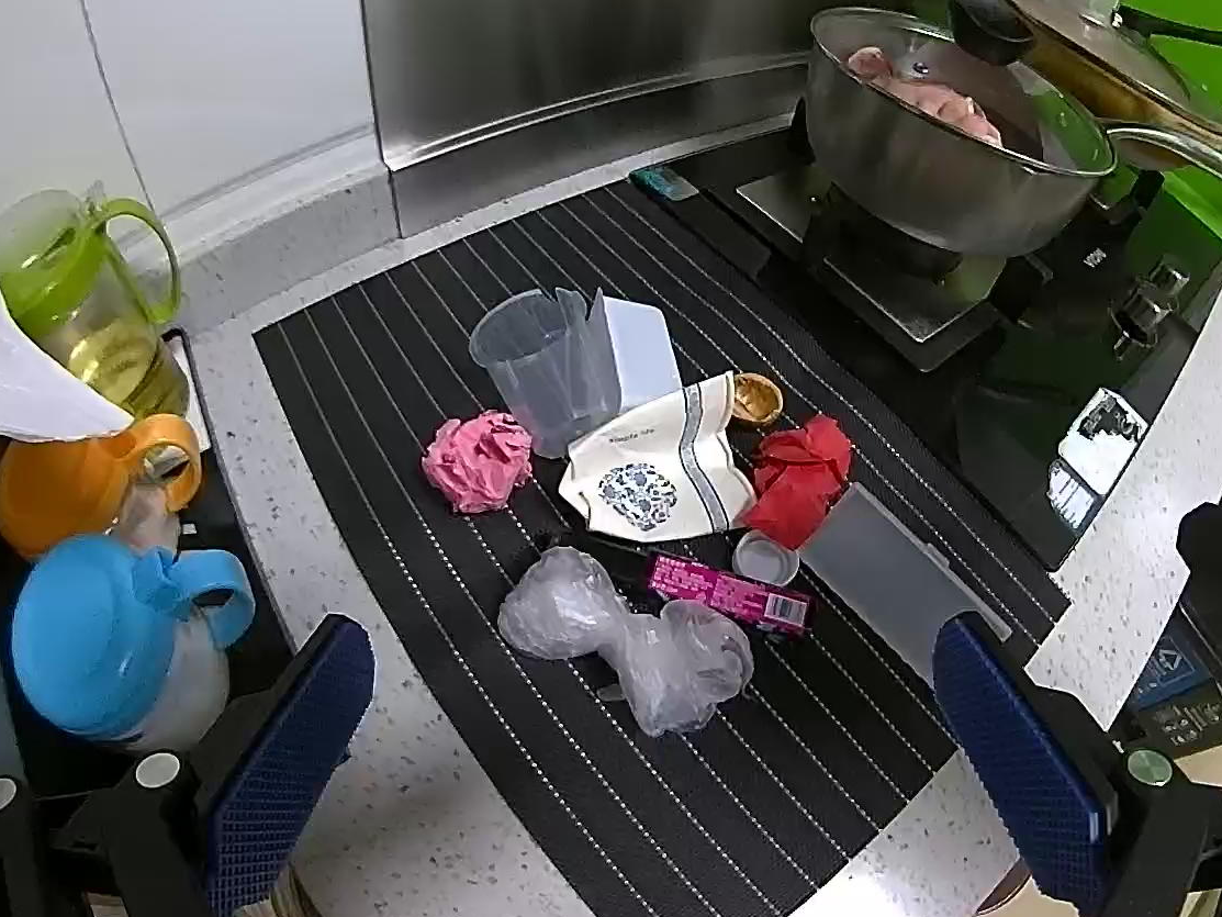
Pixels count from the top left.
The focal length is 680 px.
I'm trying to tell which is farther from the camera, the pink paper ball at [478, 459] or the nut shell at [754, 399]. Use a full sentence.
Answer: When the pink paper ball at [478, 459] and the nut shell at [754, 399] are compared by camera distance, the farther is the nut shell.
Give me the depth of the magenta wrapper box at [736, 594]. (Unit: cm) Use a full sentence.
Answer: The z-distance from the camera to the magenta wrapper box at [736, 594] is 30.3 centimetres.
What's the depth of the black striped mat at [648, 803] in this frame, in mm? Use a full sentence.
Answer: The camera sees the black striped mat at [648, 803] at a depth of 259 millimetres.
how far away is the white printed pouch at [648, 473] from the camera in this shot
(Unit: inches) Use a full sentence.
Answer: The z-distance from the camera to the white printed pouch at [648, 473] is 13.4 inches.
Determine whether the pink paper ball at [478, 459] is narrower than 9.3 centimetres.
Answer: Yes.
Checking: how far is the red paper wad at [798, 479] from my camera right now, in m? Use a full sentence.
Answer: The red paper wad at [798, 479] is at a depth of 0.322 metres.
